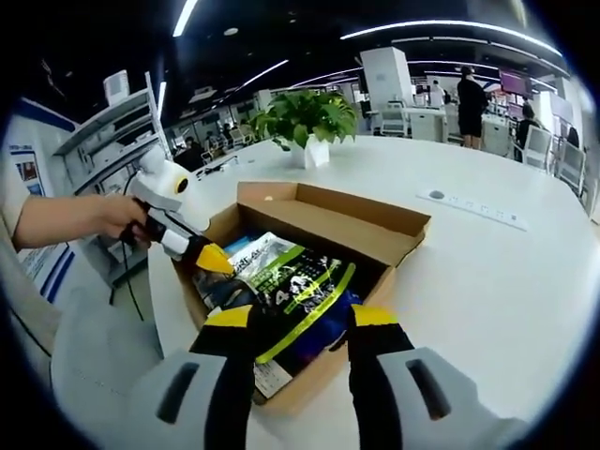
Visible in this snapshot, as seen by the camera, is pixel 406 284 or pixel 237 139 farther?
pixel 237 139

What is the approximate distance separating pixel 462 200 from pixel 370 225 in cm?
26.1

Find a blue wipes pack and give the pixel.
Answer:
(242, 247)

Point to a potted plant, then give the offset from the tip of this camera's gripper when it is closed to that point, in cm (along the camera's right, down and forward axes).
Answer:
(309, 112), offset (1.8, -39.9, 43.0)

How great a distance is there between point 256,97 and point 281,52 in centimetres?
218.9

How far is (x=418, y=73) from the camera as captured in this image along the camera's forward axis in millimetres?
3922

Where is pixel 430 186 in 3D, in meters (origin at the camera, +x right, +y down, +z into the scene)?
(0.330, -0.091, 0.417)

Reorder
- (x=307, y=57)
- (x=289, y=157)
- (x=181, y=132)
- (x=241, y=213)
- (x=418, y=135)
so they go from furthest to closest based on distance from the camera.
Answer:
(x=181, y=132)
(x=307, y=57)
(x=418, y=135)
(x=289, y=157)
(x=241, y=213)

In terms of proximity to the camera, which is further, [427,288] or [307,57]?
[307,57]

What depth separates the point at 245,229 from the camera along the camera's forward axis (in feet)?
1.196

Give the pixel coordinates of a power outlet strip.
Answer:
[473,208]

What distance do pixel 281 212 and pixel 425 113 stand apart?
297.8 centimetres

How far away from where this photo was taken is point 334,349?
11.6 cm

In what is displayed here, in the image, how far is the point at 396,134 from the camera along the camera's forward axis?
2646 millimetres

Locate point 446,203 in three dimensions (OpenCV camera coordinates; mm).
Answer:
(317, -39, 343)

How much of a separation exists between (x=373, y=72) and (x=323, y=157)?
17.244 ft

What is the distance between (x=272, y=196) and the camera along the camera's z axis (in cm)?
41.0

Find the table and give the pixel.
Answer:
(487,272)

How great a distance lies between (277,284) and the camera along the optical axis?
0.188m

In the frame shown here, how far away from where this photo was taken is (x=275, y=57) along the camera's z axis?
362.9cm

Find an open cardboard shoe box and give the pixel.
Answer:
(328, 211)

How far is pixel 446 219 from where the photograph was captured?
0.995 feet
